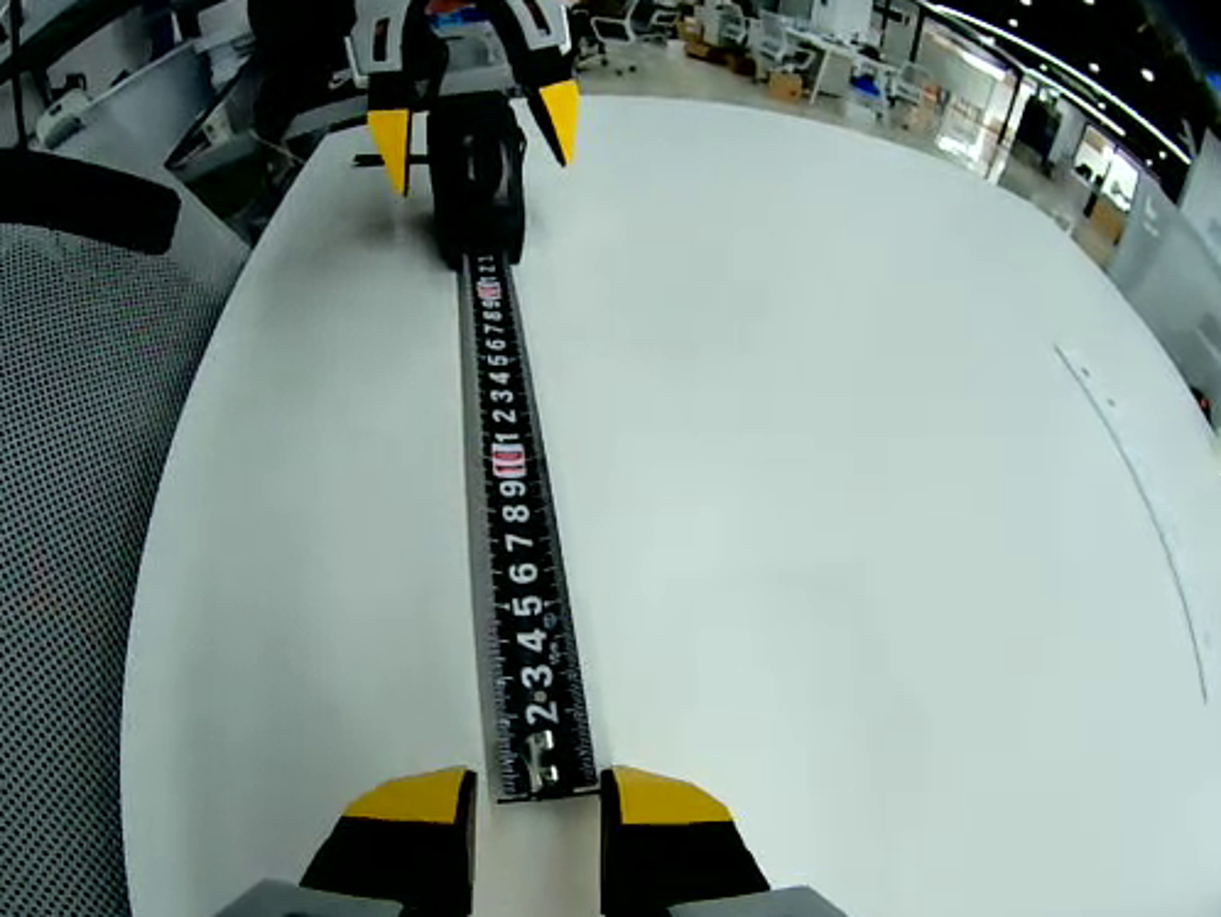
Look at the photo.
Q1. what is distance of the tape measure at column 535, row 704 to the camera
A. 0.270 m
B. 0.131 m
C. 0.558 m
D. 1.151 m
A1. B. 0.131 m

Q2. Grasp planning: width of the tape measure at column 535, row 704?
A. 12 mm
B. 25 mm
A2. B. 25 mm

